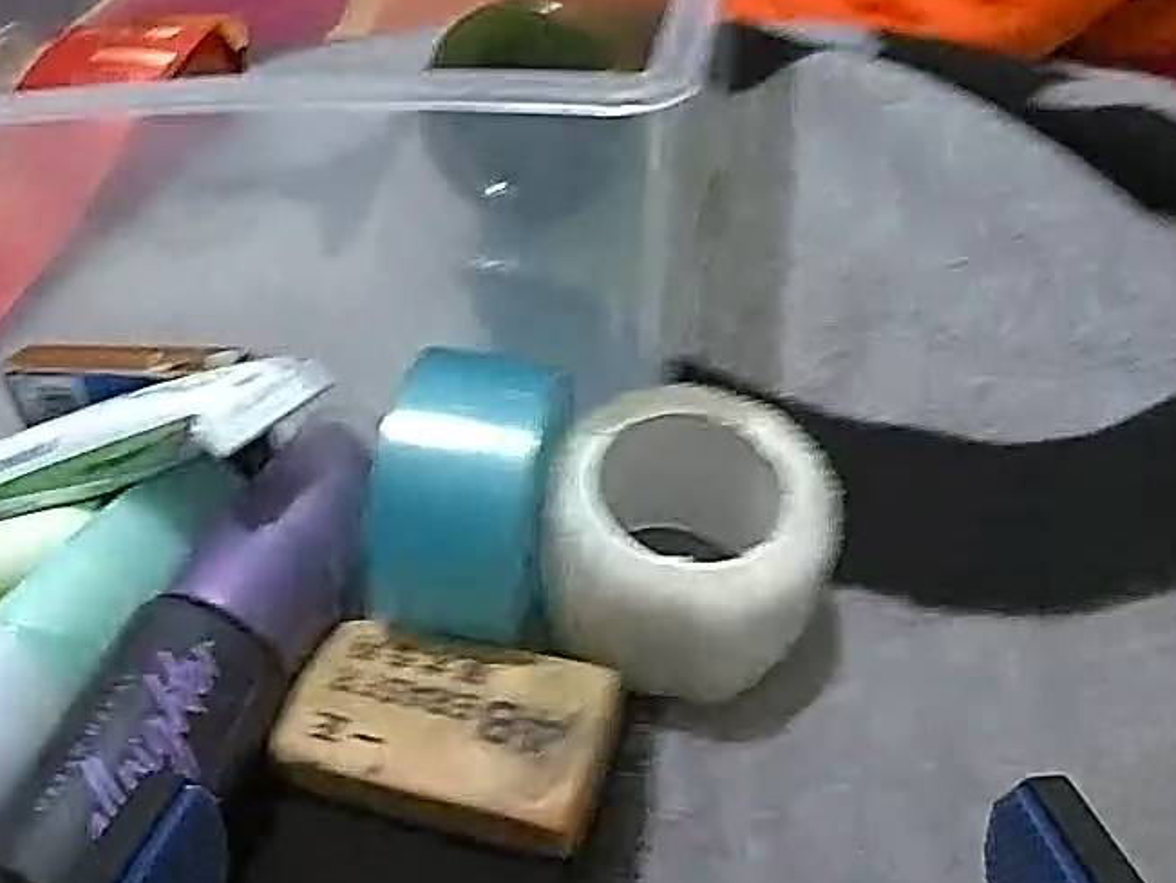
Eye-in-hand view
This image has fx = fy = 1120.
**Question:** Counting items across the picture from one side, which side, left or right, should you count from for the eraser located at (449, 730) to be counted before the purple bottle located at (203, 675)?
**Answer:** right

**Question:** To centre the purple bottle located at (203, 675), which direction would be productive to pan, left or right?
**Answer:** left

